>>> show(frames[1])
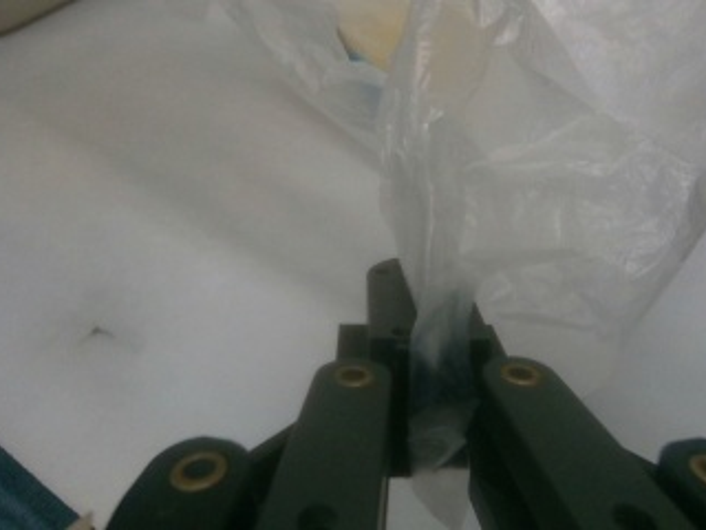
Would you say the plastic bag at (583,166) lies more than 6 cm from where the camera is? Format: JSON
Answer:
{"answer": true}
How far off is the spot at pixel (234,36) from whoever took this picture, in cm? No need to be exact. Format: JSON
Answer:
{"answer_cm": 30}
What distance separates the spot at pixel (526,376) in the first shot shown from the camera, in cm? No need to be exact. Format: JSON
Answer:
{"answer_cm": 7}
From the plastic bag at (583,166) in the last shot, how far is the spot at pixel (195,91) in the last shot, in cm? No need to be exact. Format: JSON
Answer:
{"answer_cm": 23}
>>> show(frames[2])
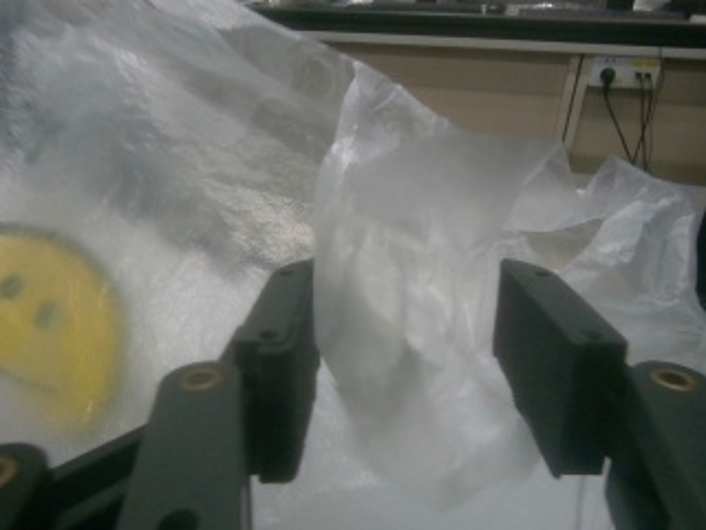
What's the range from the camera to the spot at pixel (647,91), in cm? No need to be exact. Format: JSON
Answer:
{"answer_cm": 127}
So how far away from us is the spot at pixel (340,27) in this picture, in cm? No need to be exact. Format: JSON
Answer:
{"answer_cm": 105}
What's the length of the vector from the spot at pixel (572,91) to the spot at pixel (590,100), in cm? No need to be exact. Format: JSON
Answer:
{"answer_cm": 6}
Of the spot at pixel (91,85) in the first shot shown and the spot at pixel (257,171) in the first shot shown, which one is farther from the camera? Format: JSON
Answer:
{"answer": "spot at pixel (91,85) in the first shot shown"}
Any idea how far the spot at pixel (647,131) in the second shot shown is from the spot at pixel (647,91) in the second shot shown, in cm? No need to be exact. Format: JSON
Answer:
{"answer_cm": 11}
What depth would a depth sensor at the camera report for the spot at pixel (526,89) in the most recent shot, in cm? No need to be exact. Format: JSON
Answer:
{"answer_cm": 140}
